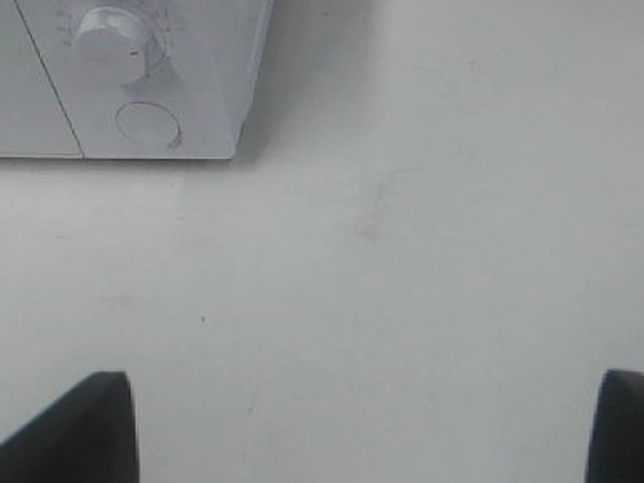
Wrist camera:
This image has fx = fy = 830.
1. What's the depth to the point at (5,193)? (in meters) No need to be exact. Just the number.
0.52
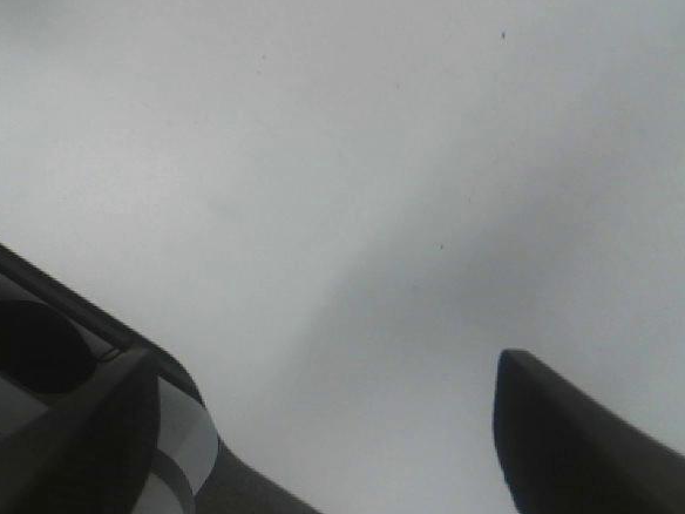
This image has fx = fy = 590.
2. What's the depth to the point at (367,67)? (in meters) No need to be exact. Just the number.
0.27
